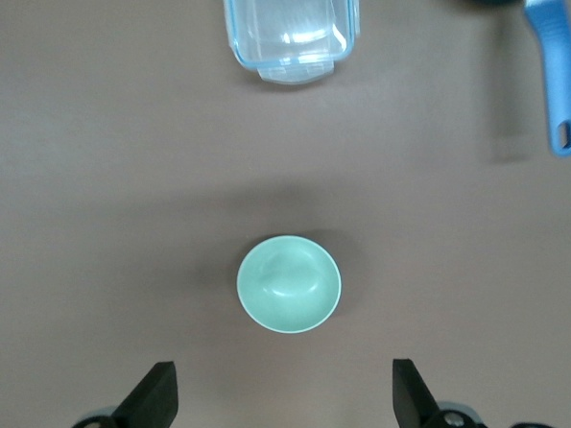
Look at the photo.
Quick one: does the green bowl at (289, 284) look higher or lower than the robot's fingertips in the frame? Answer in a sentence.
The green bowl at (289, 284) is higher in the frame.
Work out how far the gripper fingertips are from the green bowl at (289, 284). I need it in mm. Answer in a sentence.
It's 359 millimeters.
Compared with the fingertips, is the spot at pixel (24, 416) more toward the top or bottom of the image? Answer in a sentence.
The spot at pixel (24, 416) is closer to the bottom edge than the fingertips.
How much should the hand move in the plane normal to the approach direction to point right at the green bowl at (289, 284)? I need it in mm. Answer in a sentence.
Shift 14 millimeters to the left and 56 millimeters down.
